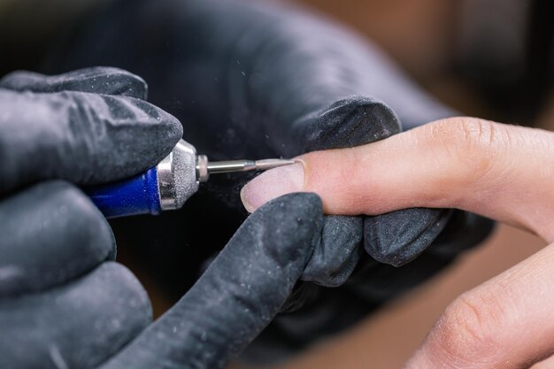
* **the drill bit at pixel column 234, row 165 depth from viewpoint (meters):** 0.191
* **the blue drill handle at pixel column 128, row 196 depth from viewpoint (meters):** 0.182
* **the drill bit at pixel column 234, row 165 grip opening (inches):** 0.1
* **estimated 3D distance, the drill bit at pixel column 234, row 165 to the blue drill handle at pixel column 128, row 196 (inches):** 1.0
